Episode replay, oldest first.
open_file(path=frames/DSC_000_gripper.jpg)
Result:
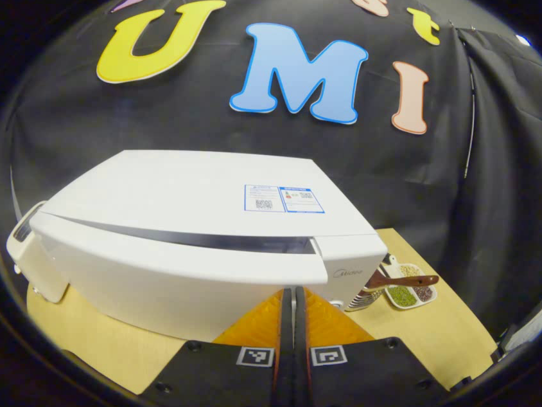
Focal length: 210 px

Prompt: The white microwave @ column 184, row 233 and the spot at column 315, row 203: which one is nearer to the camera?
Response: white microwave @ column 184, row 233

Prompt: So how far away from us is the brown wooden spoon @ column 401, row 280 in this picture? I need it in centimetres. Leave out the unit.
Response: 26.9

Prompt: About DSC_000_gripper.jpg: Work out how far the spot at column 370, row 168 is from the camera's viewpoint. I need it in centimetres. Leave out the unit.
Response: 58.1

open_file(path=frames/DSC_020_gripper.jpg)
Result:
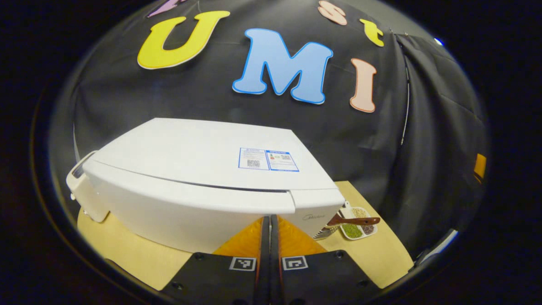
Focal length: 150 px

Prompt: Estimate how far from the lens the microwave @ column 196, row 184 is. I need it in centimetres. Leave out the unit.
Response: 14.8

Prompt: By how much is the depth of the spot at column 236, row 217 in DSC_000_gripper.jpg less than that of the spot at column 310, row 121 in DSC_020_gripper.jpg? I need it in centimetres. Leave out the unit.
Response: 36.1

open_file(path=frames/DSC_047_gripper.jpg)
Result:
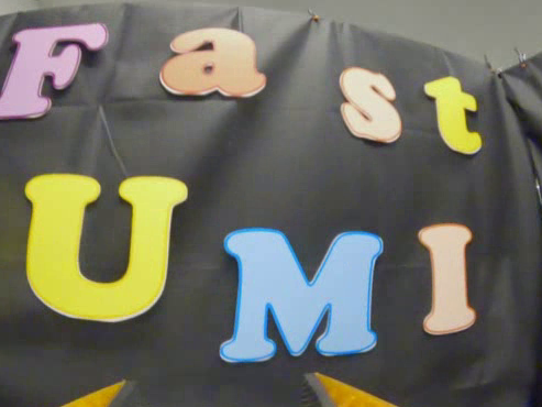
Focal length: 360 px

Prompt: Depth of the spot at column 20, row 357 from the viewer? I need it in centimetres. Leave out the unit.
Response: 52.2

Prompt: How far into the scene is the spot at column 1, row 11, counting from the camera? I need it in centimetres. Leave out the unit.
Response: 157.4

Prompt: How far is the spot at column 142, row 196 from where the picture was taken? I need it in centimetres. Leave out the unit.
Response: 69.9

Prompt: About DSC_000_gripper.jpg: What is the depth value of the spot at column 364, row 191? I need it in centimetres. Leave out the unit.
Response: 60.8

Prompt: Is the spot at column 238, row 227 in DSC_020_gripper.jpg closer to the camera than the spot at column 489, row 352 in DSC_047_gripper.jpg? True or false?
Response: true

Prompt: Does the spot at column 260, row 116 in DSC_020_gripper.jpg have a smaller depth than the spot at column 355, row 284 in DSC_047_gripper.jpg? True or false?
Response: true

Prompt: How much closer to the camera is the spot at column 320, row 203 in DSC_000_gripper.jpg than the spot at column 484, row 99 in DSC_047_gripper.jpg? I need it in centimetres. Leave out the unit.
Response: 83.6

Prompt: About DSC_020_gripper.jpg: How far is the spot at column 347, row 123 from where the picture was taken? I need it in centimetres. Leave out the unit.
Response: 58.0

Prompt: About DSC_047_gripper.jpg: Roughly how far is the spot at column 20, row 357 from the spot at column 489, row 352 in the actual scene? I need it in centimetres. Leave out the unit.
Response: 115.2

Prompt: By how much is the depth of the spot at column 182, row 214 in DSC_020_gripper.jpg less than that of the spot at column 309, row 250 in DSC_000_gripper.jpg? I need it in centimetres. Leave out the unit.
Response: 4.6

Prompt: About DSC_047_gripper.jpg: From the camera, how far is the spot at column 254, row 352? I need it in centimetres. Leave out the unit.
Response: 67.2

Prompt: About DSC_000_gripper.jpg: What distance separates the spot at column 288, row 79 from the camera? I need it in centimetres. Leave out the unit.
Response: 43.3

